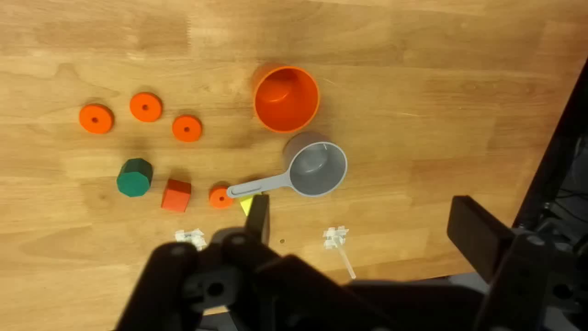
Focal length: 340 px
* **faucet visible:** NO
* **table pixel:** x=460, y=115
* **distance between the surface at x=505, y=34 and the orange cup at x=290, y=98:** 35.0 centimetres
